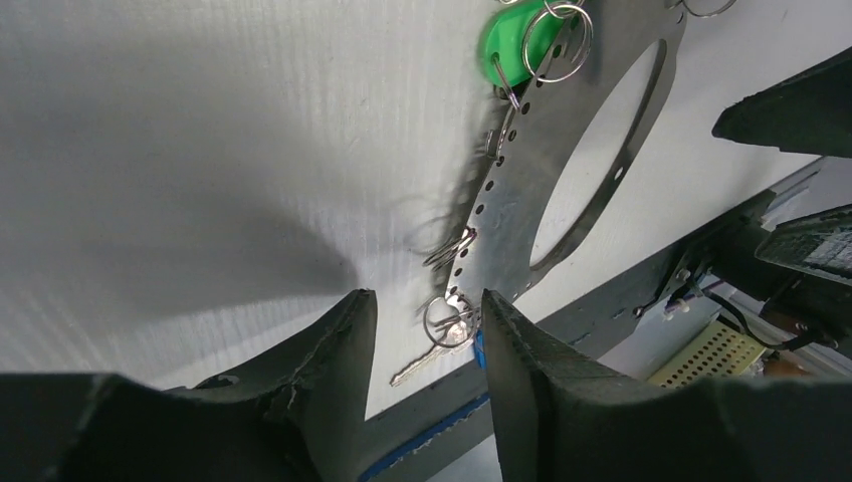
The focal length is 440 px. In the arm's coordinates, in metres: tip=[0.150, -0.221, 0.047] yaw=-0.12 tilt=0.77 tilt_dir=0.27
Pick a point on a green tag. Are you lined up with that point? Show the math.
Green tag: at (509, 22)
Spot straight below the gripper: (395, 272)
Gap right in the image ≈ 0.039 m
Gap up in the image ≈ 0.081 m
Image right, in the arm's axes = (cos(yaw), sin(yaw)) = (cos(-0.12), sin(-0.12)) = (0.993, -0.120)
Image up, in the arm's axes = (-sin(yaw), cos(yaw)) = (0.120, 0.993)
Move = gap right * image right + gap up * image up = 0.039 * (0.993, -0.120) + 0.081 * (0.120, 0.993) = (0.048, 0.076) m
Target = tip + move = (0.150, -0.221) + (0.048, 0.076) = (0.198, -0.145) m
Distance to move = sqrt(0.048^2 + 0.076^2) = 0.090 m
Lined up (within 0.02 m)? 0.090 >= 0.02, so no
